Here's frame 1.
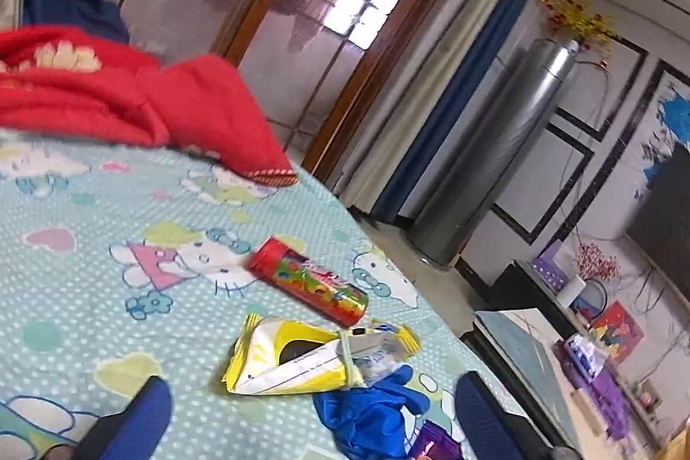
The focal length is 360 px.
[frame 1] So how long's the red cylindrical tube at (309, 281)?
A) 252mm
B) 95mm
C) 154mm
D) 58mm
B
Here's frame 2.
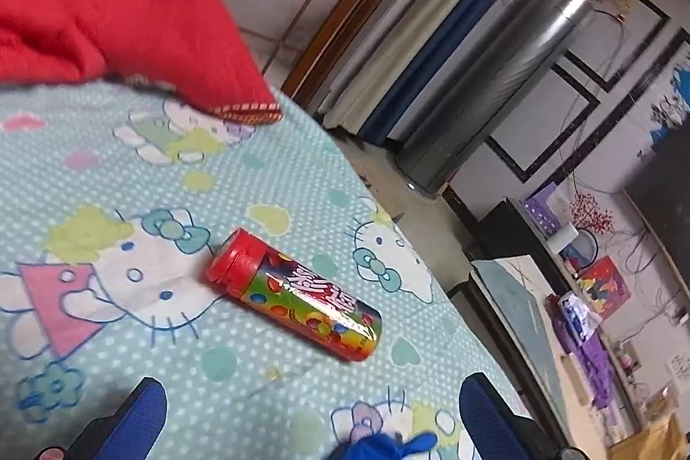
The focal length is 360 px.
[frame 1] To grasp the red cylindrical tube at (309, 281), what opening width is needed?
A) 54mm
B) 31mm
B
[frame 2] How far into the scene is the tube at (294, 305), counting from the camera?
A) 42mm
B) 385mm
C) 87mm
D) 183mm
D
